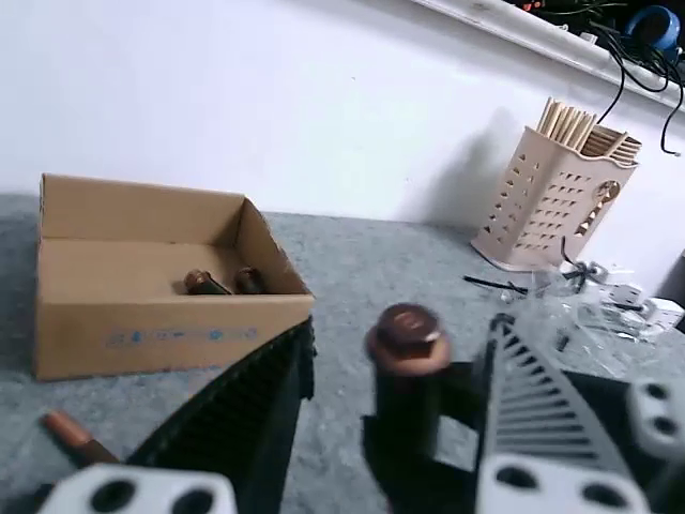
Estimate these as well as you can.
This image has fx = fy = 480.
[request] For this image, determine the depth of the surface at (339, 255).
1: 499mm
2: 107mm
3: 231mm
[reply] 1: 499mm
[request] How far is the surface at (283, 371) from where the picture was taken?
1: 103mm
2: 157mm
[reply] 1: 103mm
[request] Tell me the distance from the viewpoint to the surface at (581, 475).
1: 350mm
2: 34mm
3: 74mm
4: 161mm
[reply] 3: 74mm
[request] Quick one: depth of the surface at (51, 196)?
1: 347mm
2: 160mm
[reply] 1: 347mm
